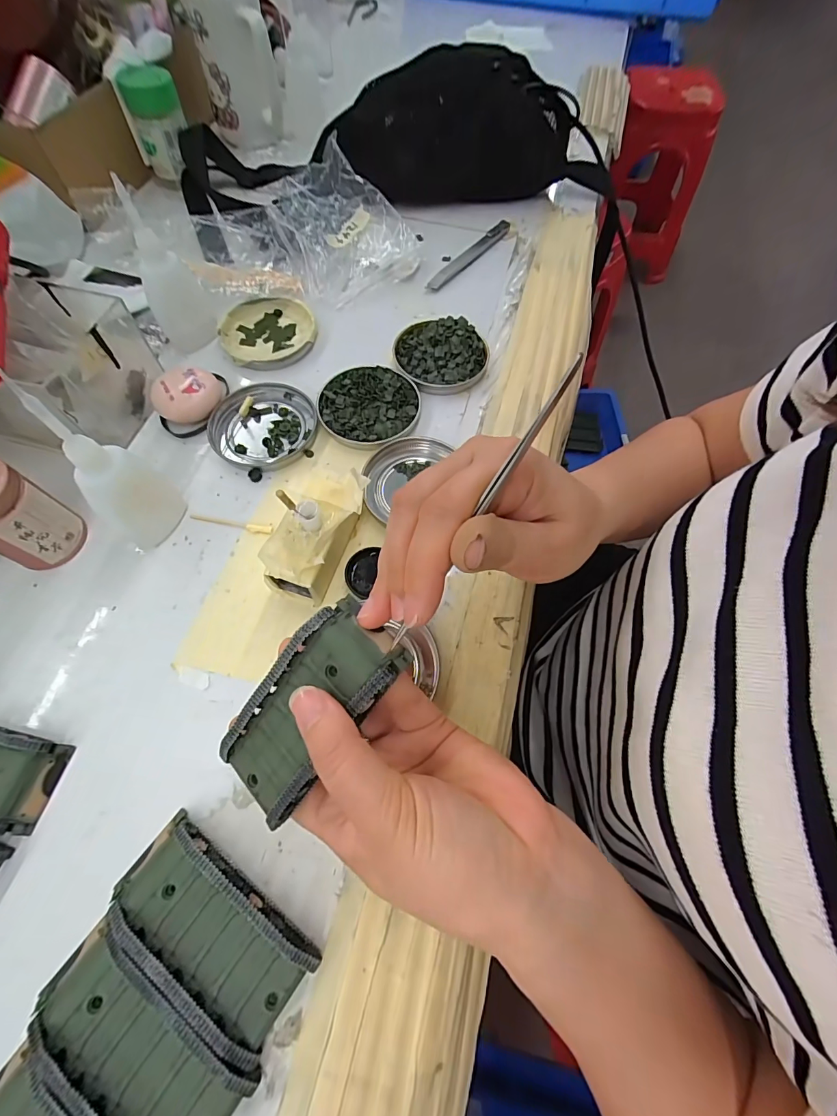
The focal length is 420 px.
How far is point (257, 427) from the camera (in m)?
0.319
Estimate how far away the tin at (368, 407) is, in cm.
32.9
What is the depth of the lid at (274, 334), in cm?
36.3
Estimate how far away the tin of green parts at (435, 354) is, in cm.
35.1
